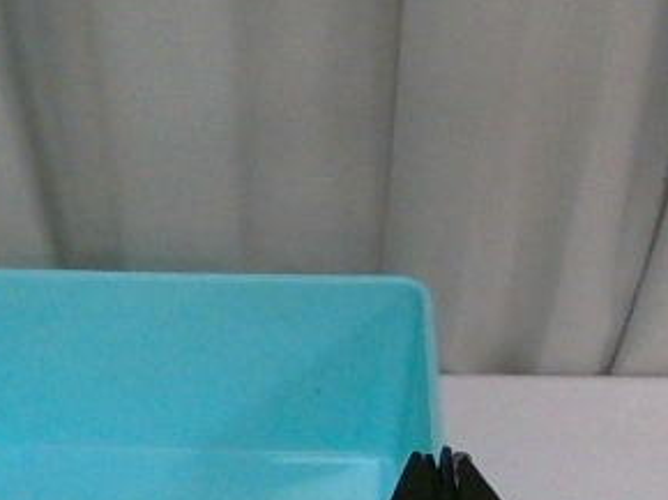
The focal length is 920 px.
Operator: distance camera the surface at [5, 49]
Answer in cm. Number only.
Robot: 38.6
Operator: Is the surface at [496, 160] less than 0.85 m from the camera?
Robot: Yes
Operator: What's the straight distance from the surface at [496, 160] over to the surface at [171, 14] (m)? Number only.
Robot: 0.156
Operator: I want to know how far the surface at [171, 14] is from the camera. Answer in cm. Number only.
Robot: 37.5
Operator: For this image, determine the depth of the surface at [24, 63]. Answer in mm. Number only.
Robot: 398
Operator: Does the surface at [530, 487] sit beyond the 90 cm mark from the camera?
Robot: No
